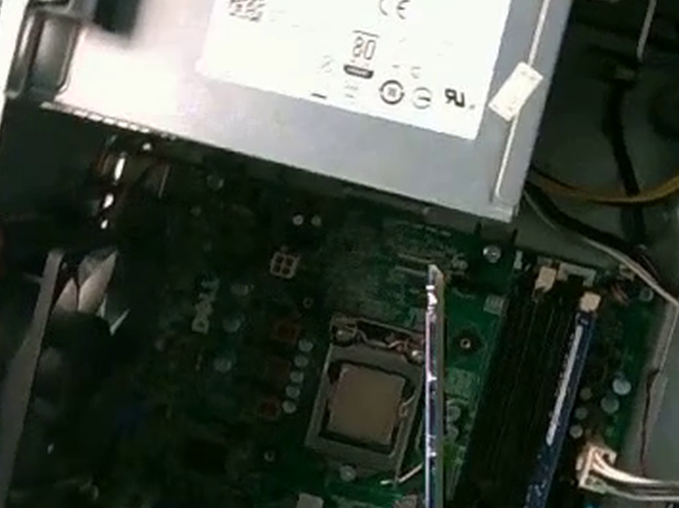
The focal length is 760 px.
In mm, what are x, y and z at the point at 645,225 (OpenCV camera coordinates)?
(143, -13, 347)

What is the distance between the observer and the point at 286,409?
35.1 centimetres

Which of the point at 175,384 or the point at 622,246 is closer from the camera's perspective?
the point at 622,246

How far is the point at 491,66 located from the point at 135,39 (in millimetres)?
98

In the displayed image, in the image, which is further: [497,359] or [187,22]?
[497,359]

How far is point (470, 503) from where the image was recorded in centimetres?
34.8

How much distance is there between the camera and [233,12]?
0.682 feet

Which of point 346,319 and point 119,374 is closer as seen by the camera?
point 119,374

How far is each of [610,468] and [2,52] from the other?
273 millimetres

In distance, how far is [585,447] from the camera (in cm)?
33.1

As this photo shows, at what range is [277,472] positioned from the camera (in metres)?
0.361

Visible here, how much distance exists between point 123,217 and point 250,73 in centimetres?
12.9

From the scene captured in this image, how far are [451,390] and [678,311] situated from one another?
111 millimetres

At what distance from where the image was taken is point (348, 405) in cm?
35.1

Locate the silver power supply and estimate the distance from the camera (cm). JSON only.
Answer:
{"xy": [353, 52], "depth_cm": 20.6}

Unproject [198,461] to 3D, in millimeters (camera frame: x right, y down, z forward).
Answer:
(-65, 97, 363)

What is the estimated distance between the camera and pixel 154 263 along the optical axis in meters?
0.305

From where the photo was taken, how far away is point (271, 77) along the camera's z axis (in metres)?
0.208
